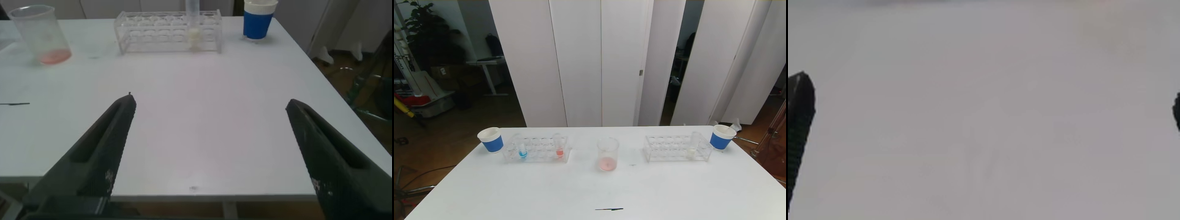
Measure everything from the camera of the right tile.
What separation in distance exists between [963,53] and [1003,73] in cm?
4.4

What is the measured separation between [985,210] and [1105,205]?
70mm

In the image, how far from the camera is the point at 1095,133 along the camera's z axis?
0.33 meters

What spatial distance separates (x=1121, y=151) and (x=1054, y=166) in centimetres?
4.6

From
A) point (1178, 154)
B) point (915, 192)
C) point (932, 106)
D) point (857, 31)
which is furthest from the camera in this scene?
point (857, 31)

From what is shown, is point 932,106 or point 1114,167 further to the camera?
point 932,106

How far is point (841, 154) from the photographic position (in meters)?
0.31

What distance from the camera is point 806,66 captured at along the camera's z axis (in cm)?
39.0

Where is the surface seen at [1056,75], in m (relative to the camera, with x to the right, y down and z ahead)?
(0.056, -0.027, 0.379)

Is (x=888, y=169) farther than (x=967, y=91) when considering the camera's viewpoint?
No

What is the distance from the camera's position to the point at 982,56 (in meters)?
0.40

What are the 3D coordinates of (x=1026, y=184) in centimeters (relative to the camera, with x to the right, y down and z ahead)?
(2.6, 4.5, 29.3)

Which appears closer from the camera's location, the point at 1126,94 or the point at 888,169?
the point at 888,169

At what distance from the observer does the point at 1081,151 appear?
1.028 ft

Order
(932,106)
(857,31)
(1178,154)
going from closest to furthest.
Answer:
(1178,154), (932,106), (857,31)

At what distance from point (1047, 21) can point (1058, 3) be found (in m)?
0.04

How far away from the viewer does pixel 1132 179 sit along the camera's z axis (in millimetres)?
296

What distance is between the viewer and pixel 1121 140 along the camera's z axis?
0.32 metres

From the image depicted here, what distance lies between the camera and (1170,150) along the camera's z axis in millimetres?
315

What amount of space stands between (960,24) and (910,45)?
0.06 meters

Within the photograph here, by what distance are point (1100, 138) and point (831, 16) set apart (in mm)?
283

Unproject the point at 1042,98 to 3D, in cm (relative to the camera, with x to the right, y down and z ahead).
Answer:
(4.3, -0.8, 35.6)

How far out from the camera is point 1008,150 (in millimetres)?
314
